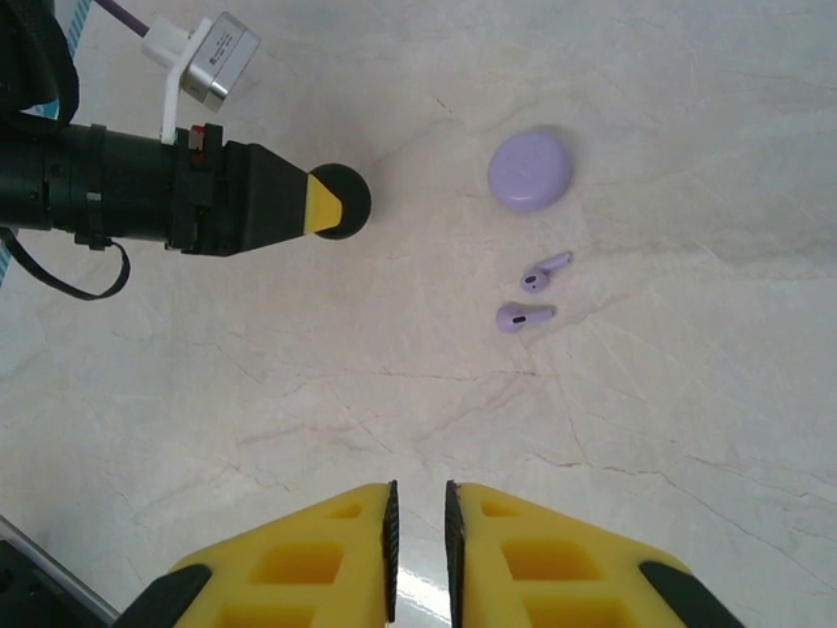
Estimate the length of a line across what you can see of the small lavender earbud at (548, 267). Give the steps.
Physical size ≈ 3.2 cm
Edge pixels: (526, 290), (563, 253)
Size in pixels = √((563 − 526)² + (290 − 253)²) = 52 px
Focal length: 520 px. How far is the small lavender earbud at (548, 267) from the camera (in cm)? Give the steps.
Distance = focal length × physical size ÷ size in pixels = 520 × 3.2 ÷ 52 = 32.0 cm
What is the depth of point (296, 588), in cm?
5.8
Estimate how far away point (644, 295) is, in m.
0.282
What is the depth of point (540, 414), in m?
0.297
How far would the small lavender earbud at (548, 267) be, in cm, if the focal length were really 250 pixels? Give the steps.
Distance = focal length × physical size ÷ size in pixels = 250 × 3.2 ÷ 52 = 15.4 cm
